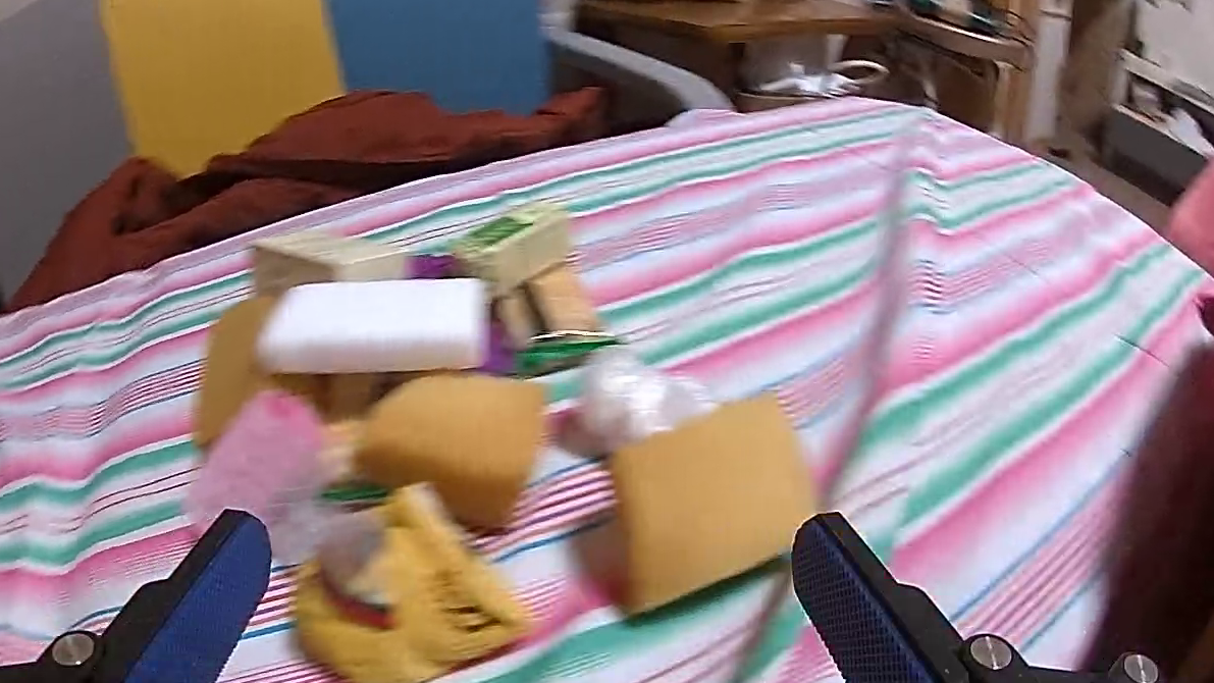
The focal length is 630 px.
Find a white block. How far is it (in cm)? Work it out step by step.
Position in the image: (382, 322)
Edge pixels: (263, 329), (488, 323)
Span in the image = √((488 - 263)² + (329 - 323)²) = 225 px
Real span ≈ 10.2 cm
Depth = focal length · real span / span in the image = 630 · 10.2 / 225 = 28.6 cm
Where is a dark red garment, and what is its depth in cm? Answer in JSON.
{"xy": [360, 143], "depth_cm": 64.1}
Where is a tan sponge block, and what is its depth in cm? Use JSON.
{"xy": [717, 492], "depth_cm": 19.8}
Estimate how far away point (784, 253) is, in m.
0.396
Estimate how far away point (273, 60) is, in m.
0.919
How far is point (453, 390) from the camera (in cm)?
26.2
